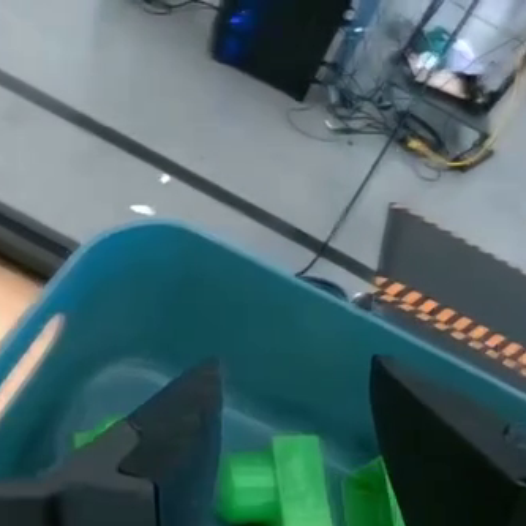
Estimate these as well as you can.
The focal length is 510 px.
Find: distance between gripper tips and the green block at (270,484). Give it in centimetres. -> 9.7
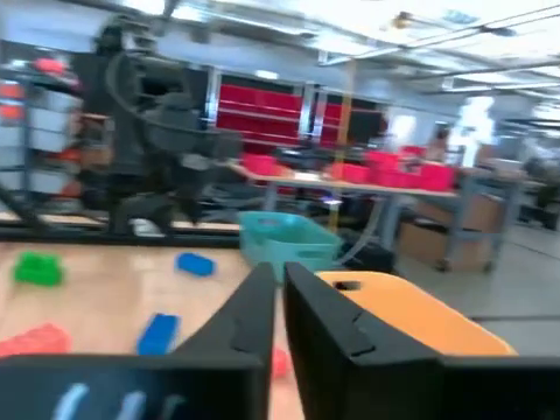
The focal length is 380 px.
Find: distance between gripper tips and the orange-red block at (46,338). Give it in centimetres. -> 35.6
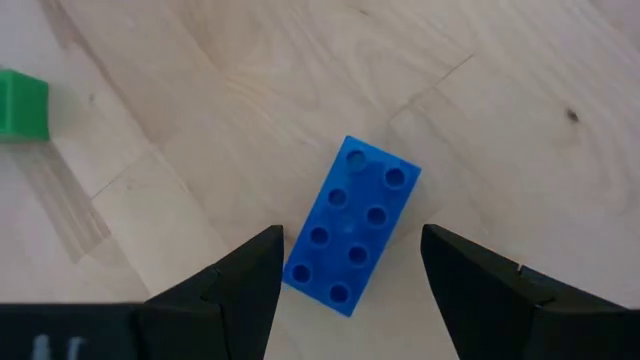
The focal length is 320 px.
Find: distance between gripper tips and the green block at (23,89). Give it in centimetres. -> 18.6
